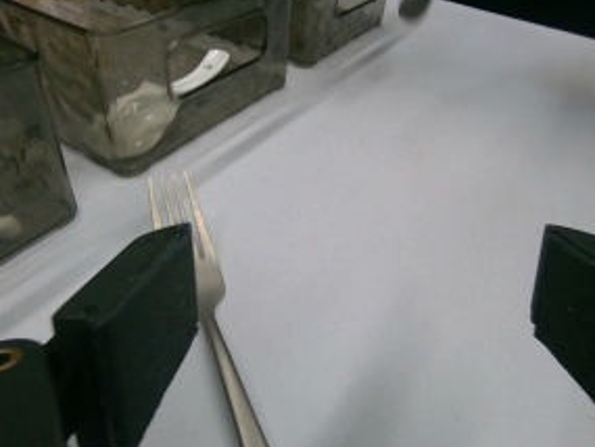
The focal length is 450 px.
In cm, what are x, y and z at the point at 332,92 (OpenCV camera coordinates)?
(2.7, -9.6, 33.3)

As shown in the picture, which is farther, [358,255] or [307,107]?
[307,107]

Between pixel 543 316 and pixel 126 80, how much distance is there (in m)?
0.200

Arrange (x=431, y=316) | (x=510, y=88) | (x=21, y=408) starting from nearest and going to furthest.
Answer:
1. (x=21, y=408)
2. (x=431, y=316)
3. (x=510, y=88)

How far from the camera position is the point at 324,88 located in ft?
1.102

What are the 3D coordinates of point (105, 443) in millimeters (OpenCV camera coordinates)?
(-29, 33, 70)

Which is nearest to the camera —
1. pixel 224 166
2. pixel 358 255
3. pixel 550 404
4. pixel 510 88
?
pixel 550 404

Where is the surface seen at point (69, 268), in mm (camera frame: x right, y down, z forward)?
(-96, 19, 199)

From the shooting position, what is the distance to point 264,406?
0.160m

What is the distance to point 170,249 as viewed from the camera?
8.7 centimetres

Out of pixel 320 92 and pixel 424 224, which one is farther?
pixel 320 92

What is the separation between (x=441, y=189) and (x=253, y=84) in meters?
0.138

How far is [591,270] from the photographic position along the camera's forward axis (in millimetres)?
75

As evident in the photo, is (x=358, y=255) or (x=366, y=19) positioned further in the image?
(x=366, y=19)

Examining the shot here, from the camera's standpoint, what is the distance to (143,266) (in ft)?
0.262

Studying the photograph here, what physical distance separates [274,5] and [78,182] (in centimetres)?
15.5

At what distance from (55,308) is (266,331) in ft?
0.273

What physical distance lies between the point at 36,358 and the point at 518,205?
0.828 ft

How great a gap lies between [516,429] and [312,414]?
7.5 centimetres

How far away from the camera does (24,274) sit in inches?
7.65

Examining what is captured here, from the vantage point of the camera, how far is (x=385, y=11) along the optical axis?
0.468 meters

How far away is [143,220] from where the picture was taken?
22.2cm

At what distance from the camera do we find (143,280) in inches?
2.97
